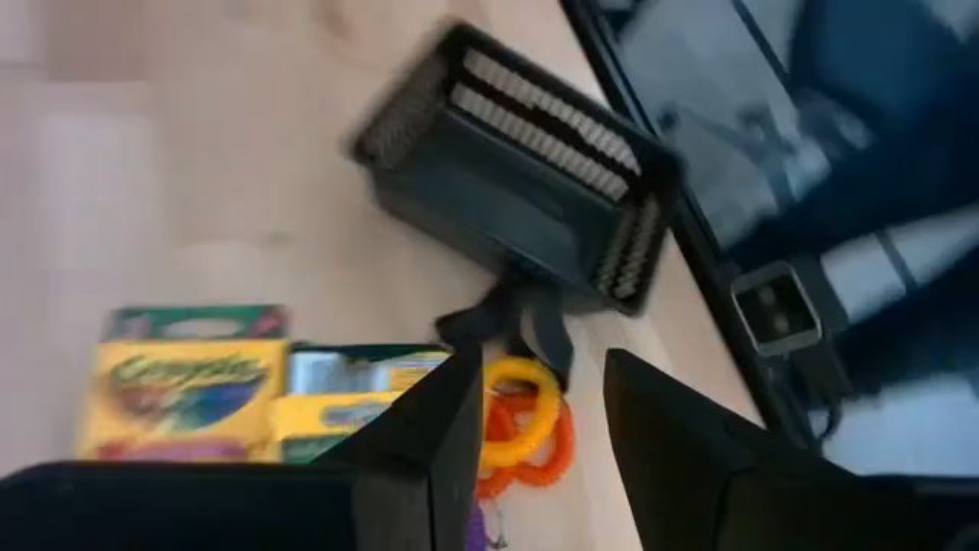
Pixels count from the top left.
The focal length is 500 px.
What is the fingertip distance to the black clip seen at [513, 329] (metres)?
About 0.139 metres.
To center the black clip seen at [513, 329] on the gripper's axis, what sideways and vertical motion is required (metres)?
0.001 metres to the left, 0.052 metres down.
